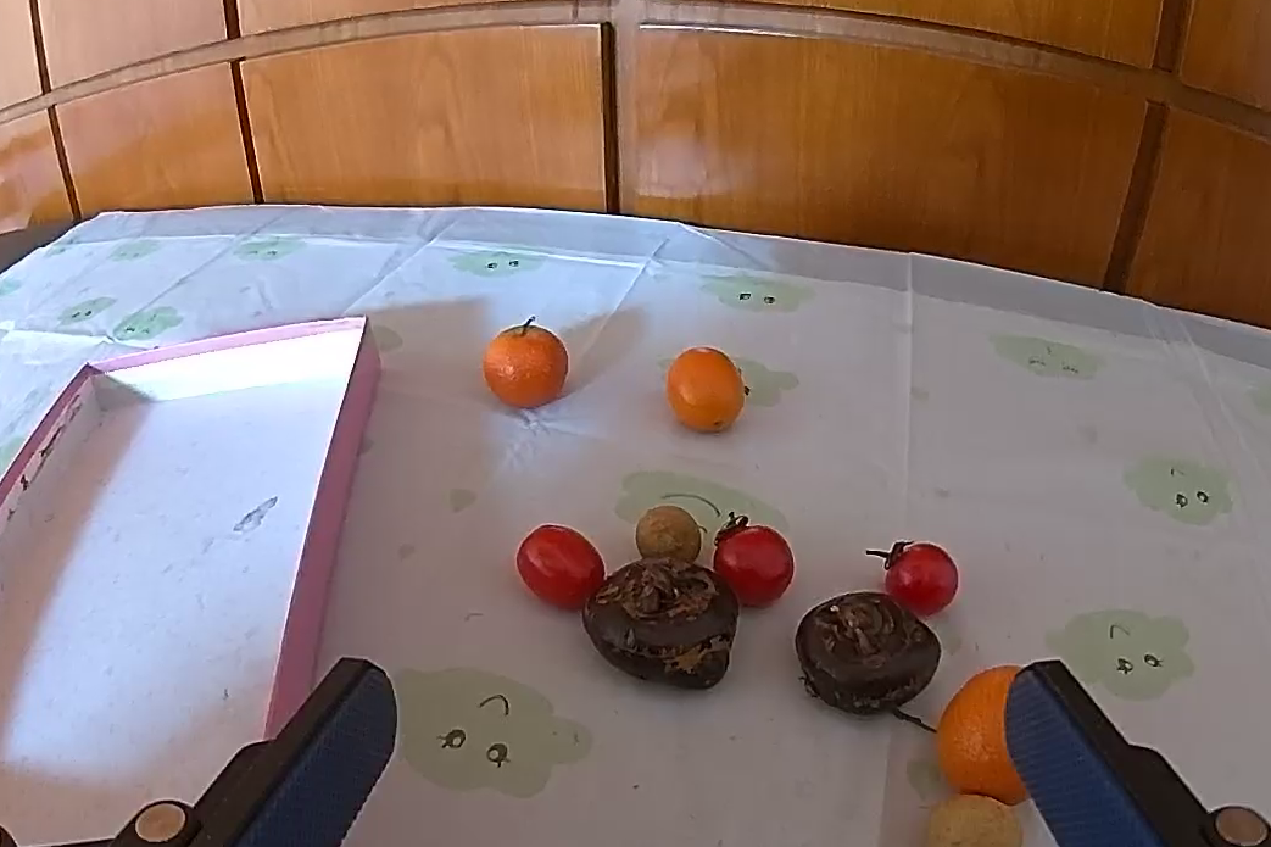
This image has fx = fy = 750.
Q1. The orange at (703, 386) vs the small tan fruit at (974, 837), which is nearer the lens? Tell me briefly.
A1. the small tan fruit

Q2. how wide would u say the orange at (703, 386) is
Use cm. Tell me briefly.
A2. Maybe 3.5 cm.

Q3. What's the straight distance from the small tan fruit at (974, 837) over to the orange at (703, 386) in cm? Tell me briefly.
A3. approx 21.7 cm

